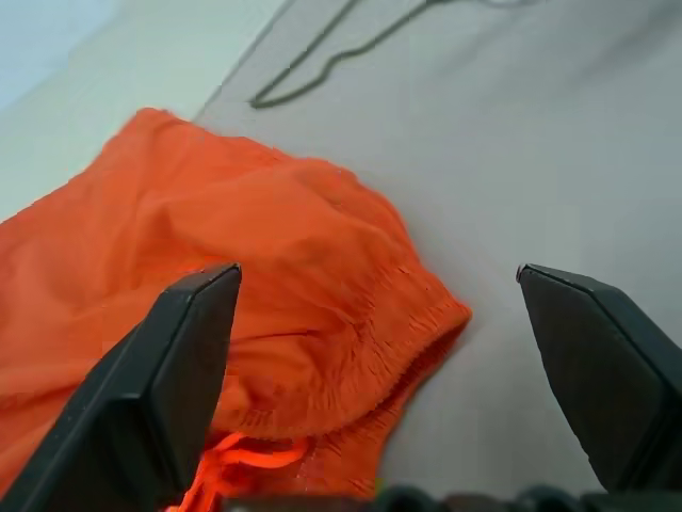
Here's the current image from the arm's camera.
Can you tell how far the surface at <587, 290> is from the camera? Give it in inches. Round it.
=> 3 in
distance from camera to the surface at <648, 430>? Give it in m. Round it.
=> 0.06 m
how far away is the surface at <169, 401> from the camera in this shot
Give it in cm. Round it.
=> 6 cm
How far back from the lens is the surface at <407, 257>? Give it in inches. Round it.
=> 6 in
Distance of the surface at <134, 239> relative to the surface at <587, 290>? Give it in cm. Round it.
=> 20 cm
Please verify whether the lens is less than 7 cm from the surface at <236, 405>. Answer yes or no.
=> no
